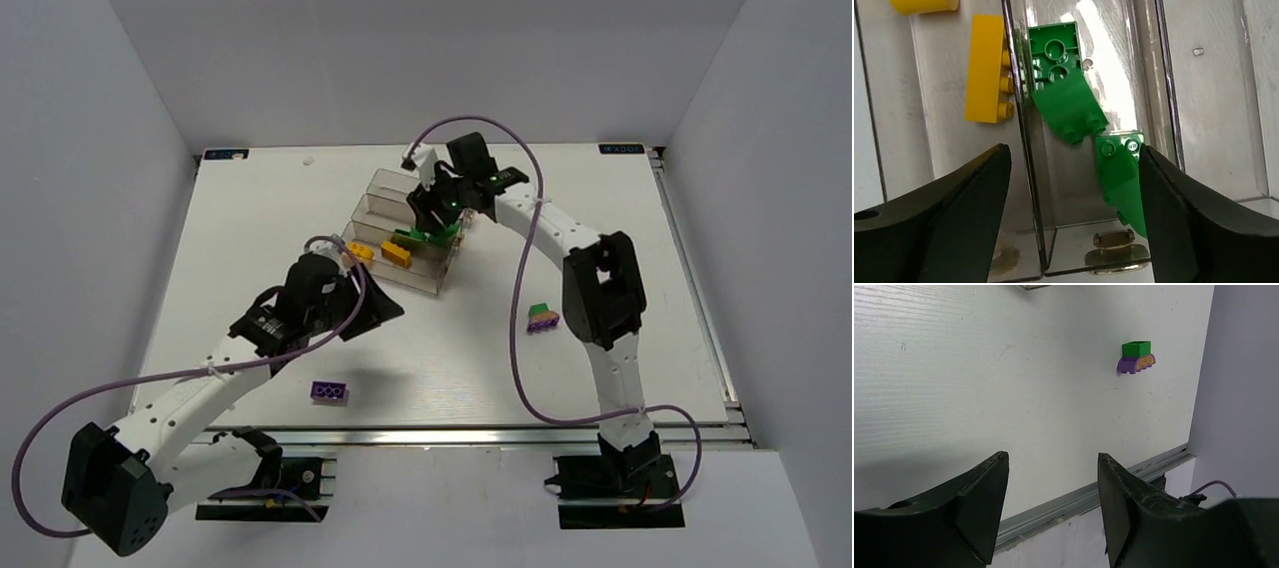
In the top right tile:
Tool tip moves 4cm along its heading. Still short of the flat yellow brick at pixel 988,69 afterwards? Yep.
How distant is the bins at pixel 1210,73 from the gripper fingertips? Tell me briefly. Close to 14.1cm.
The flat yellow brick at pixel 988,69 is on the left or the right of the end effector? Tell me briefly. Left, I think.
